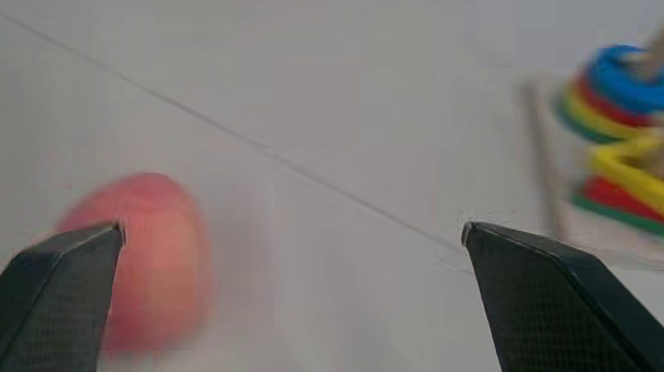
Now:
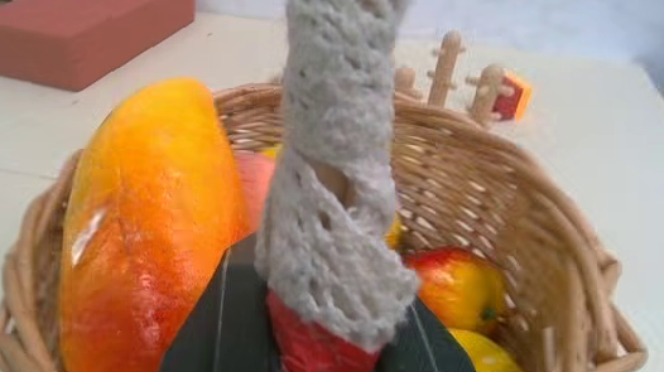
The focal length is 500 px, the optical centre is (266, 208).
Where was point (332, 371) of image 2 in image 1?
moved
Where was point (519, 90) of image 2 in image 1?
out of view
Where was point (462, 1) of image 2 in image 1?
out of view
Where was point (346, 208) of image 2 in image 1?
moved
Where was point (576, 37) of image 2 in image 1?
out of view
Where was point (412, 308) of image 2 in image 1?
on the gripper
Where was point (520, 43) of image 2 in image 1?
out of view
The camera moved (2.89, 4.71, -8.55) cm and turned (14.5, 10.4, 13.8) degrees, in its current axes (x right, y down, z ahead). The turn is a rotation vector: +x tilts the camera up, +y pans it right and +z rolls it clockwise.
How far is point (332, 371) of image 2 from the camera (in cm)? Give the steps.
In image 1: it moved, so can't triangulate
Estimated depth ≈ 6.1 cm
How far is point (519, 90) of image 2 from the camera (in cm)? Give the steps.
In image 1: out of view, so can't triangulate
Estimated depth ≈ 43.9 cm
